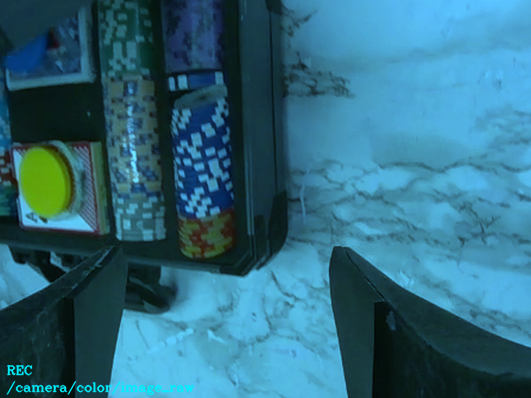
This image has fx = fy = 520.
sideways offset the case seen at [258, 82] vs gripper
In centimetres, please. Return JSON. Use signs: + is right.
{"right_cm": 1.2}
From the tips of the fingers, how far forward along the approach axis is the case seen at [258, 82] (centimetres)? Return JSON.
{"value_cm": 16.3}
